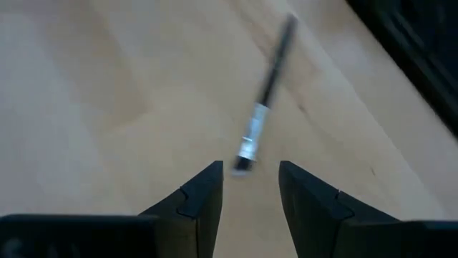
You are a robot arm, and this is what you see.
| Up or down in image to aim the fingers at the brush seen at (263, 100) | up |
| the brush seen at (263, 100) distance along gripper axis | 8.1cm |
| the brush seen at (263, 100) left/right of gripper | right |
